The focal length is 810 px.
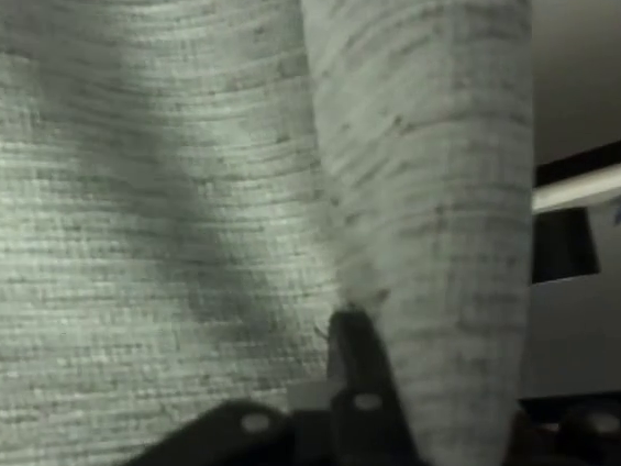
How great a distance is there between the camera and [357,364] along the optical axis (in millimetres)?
139

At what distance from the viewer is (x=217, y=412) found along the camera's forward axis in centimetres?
12.1

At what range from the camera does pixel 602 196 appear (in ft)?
3.990

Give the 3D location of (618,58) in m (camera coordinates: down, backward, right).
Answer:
(-0.289, -1.428, 0.507)

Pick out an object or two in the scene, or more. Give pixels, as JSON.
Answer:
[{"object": "curtain", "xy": [434, 141]}]

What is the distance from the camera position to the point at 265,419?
0.396ft

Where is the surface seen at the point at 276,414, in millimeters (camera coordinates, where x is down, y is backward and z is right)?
(28, -123, -5)

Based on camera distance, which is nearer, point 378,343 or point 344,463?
point 344,463

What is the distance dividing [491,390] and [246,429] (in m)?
0.038

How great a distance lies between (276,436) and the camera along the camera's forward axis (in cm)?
11.7

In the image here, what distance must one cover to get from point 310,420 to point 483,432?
1.04 inches

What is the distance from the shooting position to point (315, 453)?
0.121 meters

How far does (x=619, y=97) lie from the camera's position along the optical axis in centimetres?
142.3

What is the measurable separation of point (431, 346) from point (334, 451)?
0.023 m

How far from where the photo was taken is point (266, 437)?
4.55 inches
